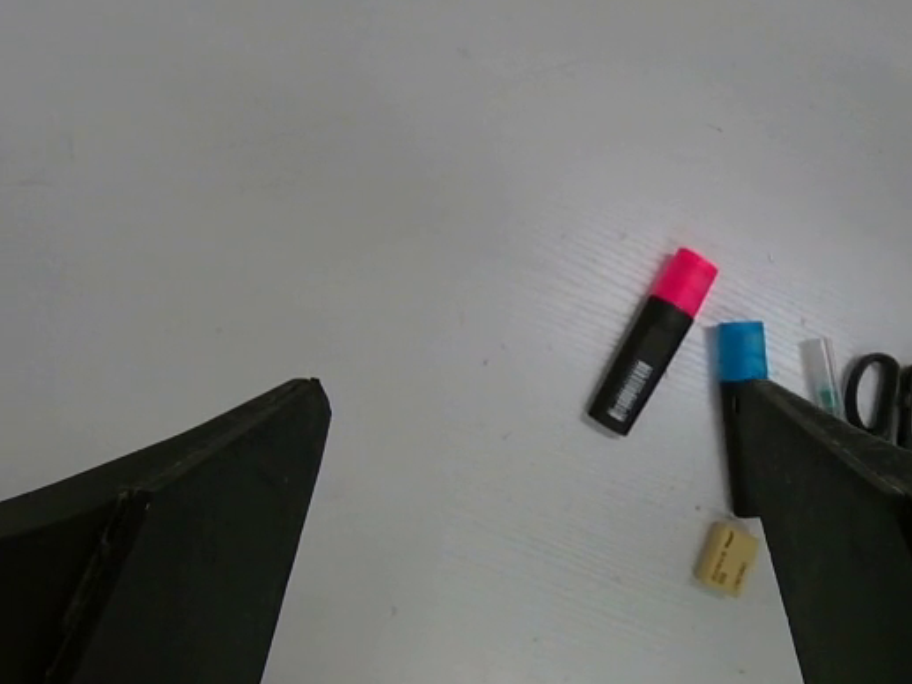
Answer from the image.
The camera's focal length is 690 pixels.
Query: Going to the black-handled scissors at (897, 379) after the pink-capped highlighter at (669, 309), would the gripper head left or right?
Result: right
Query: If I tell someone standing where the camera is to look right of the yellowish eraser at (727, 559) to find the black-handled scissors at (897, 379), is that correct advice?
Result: yes
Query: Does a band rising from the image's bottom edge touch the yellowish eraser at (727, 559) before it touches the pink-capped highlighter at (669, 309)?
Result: yes
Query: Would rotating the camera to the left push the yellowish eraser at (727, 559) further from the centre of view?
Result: yes
